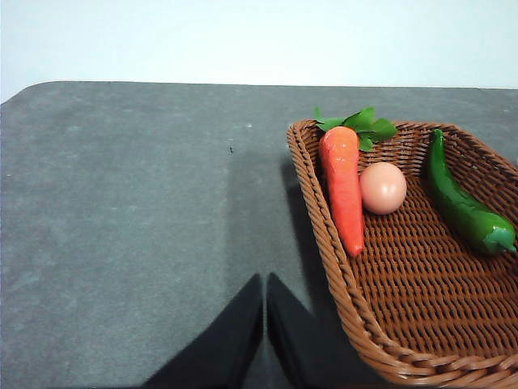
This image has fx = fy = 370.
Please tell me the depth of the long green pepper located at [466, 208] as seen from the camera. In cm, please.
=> 31.2 centimetres
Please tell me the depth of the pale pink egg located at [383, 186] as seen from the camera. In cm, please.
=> 32.6 centimetres
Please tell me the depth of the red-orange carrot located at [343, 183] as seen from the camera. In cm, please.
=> 32.5 centimetres
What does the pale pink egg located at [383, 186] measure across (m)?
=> 0.041 metres
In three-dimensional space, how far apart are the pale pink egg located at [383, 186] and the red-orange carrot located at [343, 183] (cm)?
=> 3.5 centimetres
